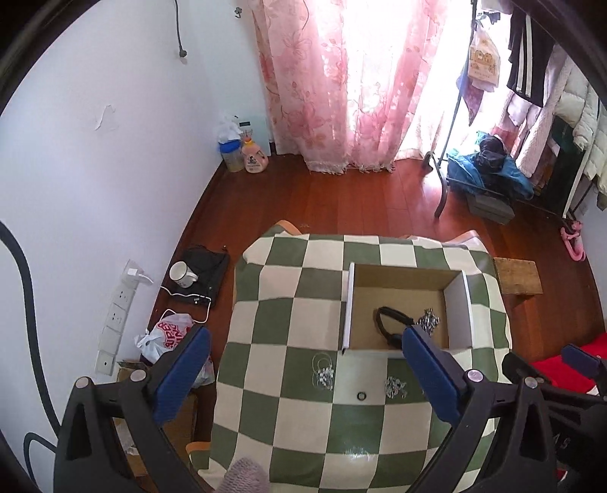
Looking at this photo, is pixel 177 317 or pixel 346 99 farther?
pixel 346 99

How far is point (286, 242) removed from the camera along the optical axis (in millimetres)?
490

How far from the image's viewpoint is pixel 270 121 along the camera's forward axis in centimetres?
120.6

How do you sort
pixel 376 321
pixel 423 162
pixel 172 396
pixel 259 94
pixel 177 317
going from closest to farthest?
pixel 172 396 → pixel 376 321 → pixel 177 317 → pixel 259 94 → pixel 423 162

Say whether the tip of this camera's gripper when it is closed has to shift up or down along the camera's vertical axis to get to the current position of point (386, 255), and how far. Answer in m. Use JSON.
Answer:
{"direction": "up", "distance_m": 0.040}

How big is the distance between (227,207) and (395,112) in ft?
3.37

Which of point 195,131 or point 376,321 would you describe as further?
point 195,131

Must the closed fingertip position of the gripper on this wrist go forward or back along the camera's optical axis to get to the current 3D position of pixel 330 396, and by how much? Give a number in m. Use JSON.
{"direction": "forward", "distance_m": 0.155}

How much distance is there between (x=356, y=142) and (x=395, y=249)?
2.964 feet

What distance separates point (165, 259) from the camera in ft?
3.01

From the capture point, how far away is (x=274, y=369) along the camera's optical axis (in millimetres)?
319

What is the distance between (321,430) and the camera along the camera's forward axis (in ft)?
0.85

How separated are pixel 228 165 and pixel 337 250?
1.18 m

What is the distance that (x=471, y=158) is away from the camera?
94.6cm

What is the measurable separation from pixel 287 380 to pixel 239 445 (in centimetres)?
14.7

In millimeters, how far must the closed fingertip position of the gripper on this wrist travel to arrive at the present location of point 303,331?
225

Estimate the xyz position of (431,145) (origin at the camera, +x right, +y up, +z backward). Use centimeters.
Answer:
(77.6, 69.6, -115.6)

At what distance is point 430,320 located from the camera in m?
0.32

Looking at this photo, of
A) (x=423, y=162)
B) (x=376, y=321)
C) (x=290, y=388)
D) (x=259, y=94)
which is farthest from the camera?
(x=423, y=162)

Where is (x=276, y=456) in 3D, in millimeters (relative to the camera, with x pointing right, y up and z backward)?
(-41, -283, -241)

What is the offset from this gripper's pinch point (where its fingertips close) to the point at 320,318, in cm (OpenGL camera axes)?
(2.5, -5.8, -22.0)

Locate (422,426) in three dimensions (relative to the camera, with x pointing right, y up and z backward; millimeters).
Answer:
(170, -245, -241)

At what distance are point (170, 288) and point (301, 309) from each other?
2.673 feet

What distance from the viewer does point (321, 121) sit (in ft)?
3.40

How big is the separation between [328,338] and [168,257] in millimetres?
901

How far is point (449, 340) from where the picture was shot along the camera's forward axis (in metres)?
0.30

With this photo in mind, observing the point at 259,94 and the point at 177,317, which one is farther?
the point at 259,94
